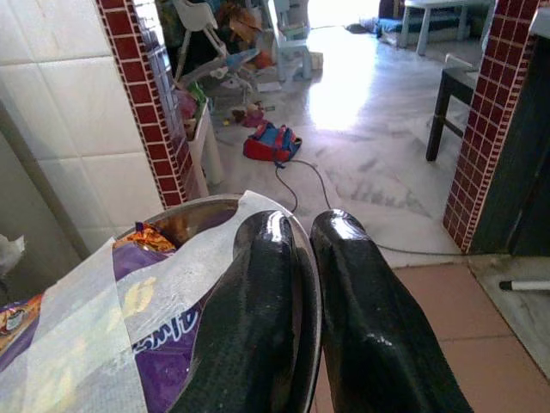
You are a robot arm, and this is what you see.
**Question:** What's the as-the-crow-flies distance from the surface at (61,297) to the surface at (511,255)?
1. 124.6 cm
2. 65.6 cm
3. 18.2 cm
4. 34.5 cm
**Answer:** 1

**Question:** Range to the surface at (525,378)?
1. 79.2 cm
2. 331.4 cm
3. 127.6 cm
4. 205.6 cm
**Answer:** 1

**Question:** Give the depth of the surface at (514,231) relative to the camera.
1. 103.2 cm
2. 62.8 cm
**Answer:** 1

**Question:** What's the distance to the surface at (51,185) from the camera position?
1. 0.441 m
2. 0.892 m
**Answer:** 2

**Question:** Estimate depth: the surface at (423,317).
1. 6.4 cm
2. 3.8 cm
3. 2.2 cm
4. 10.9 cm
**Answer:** 1

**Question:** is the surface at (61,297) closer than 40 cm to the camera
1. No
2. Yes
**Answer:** 2

